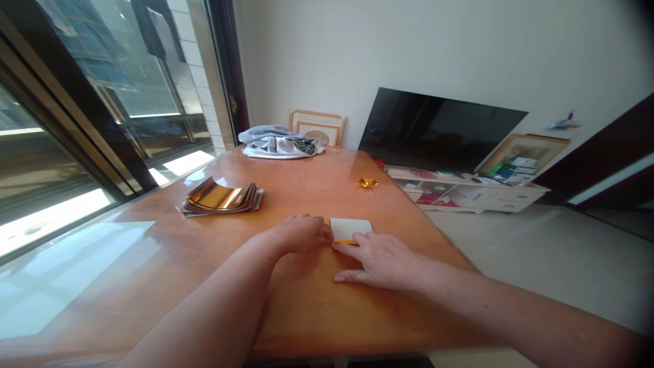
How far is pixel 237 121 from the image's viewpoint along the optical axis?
1.213 m

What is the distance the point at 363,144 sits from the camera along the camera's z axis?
280.78 inches

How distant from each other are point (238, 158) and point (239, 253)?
1.376 meters

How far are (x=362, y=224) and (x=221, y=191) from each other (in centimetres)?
38.4

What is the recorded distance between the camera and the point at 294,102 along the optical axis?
1419 mm

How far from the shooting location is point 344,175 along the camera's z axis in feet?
2.381

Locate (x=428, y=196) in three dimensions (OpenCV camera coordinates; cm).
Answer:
(114.1, 11.4, 186.4)

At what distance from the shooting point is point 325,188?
1.920 ft

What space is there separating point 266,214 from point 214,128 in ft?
4.342

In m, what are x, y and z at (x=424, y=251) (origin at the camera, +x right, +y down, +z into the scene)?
(0.214, 0.187, 0.363)

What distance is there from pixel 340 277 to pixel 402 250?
0.120 metres

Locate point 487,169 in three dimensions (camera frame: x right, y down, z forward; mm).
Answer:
(1755, -283, 1810)

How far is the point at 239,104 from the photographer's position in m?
1.167

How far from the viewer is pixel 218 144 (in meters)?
1.375

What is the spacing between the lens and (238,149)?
1.315 meters

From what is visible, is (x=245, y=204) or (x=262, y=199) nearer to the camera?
(x=245, y=204)

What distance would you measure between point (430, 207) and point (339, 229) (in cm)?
189.6

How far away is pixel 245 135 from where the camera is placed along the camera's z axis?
0.890 meters

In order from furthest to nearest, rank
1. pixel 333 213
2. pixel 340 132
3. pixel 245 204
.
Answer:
pixel 340 132
pixel 333 213
pixel 245 204

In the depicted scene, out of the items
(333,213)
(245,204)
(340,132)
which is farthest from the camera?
(340,132)

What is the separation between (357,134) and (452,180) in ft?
3.658

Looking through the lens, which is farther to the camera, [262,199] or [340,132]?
[340,132]
